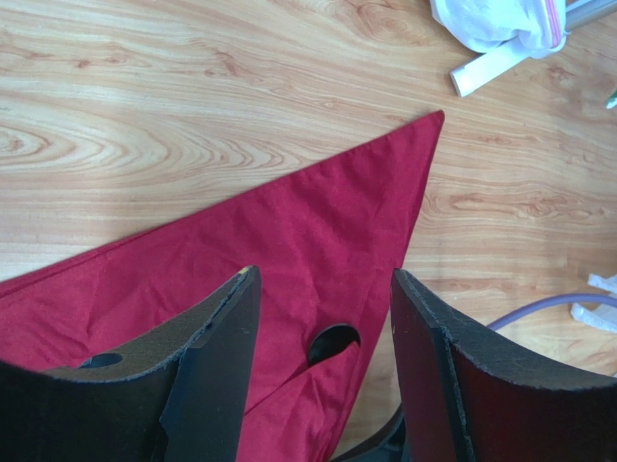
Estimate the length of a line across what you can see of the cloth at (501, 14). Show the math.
Real span ≈ 13.3 cm
Endpoints: (433, 14), (565, 14)
Span in pixels = 565 − 433 = 132 px
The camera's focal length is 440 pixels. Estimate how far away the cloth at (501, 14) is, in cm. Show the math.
Depth = focal length × real span / span in pixels = 440 × 13.3 / 132 = 44.3 cm
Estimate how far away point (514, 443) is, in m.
0.055
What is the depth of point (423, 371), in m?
0.098
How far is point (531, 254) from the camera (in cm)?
55.5
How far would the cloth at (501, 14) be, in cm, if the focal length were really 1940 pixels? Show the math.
Depth = focal length × real span / span in pixels = 1940 × 13.3 / 132 = 195.5 cm
